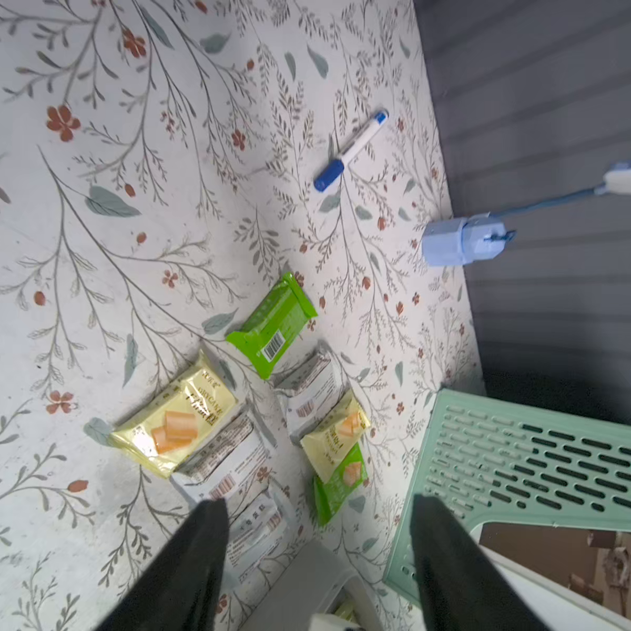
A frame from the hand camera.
Input: The gripper needs to line up with the small yellow packet @ (166, 430); what side-to-side move does that take in cm? Number only. Positive means right.
Output: -10.6
Input: How far must you still advance to be level with the small yellow packet @ (166, 430) in cm? Number only.
Output: 12.9
Input: Is the gripper going to be short of the green packet @ (285, 309) even after moving 36 cm in the direction it points?
Output: No
Input: Does the end effector have to travel left to line up with the green packet @ (285, 309)?
Output: Yes
Input: tcp to the pale yellow packet @ (327, 443) along the approach axis, how far
(Unit: cm) Number only.
Output: 20.5
Input: quick check: the pale yellow packet @ (327, 443) left or right of the tool tip
Output: right
